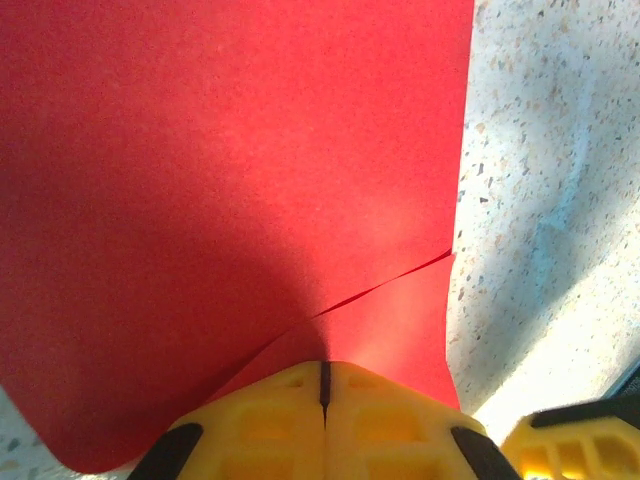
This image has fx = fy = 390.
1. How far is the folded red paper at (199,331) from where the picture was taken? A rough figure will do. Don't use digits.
seventy-one millimetres
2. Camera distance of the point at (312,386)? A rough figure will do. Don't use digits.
seventy-five millimetres
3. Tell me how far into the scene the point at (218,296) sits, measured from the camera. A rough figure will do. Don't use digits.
seventy-one millimetres
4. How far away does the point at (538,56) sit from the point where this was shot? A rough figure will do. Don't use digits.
one hundred two millimetres
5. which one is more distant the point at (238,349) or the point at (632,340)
the point at (632,340)
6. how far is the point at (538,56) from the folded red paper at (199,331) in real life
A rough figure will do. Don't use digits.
one hundred eight millimetres
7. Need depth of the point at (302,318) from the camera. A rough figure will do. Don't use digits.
eighty-four millimetres
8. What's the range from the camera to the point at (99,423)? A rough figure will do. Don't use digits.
sixty-six millimetres
